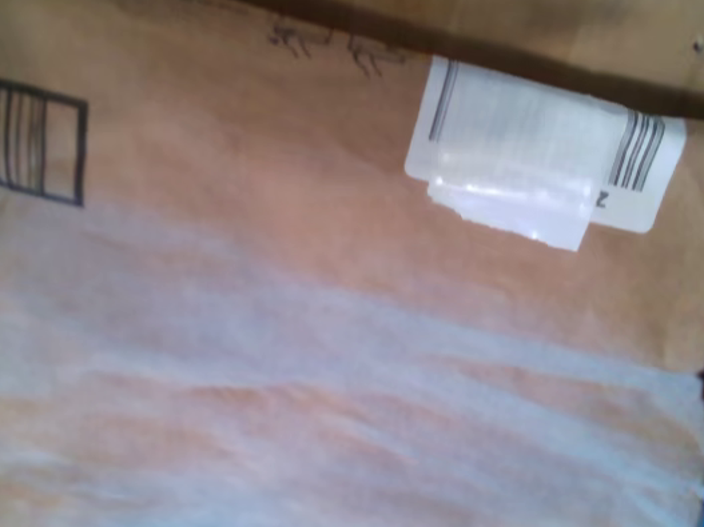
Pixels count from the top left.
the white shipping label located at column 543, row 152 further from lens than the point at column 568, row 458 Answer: No.
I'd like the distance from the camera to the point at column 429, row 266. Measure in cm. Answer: Around 26.2 cm.
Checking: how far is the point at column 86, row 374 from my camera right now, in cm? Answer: 35.6 cm, roughly.
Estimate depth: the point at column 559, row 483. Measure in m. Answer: About 0.342 m from the camera.
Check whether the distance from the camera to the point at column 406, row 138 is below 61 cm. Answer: Yes.
